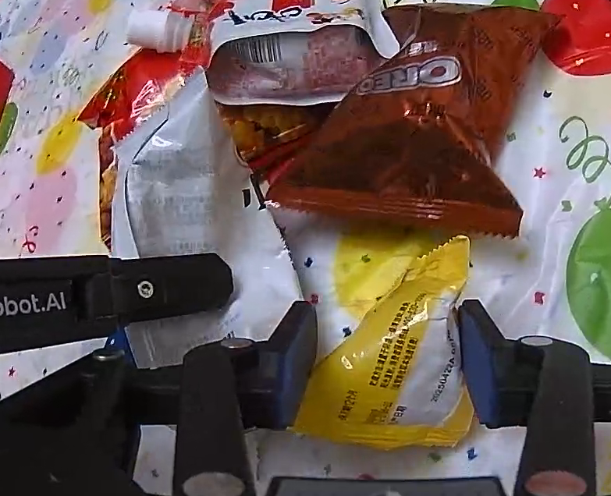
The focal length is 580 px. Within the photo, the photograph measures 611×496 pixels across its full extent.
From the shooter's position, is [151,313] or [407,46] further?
[407,46]

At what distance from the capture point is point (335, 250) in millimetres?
220

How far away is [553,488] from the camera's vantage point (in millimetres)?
57

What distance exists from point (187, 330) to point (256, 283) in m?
0.03

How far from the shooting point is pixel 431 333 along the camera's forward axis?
13.0cm

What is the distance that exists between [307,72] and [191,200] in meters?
0.06

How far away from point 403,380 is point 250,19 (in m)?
0.15

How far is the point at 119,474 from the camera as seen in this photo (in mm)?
61

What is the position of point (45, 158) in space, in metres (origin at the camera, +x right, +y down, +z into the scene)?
(-0.164, -0.051, 0.337)

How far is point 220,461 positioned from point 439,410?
0.259ft

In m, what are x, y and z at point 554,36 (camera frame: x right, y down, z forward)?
(0.098, -0.083, 0.205)

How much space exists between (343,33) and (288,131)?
4.6 cm

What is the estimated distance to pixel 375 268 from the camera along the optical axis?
8.26 inches

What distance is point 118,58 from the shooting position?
1.120 ft

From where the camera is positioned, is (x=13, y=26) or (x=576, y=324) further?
(x=13, y=26)

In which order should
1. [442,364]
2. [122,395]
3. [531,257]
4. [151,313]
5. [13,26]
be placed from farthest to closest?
1. [13,26]
2. [531,257]
3. [151,313]
4. [442,364]
5. [122,395]

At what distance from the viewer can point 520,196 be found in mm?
190

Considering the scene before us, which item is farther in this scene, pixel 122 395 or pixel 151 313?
pixel 151 313

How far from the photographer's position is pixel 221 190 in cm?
19.3

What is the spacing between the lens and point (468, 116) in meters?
0.18

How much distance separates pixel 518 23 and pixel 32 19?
0.42 m

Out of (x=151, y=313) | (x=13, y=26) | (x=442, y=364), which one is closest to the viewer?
(x=442, y=364)

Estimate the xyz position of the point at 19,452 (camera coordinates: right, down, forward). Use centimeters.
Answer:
(-3.6, 2.6, 6.3)
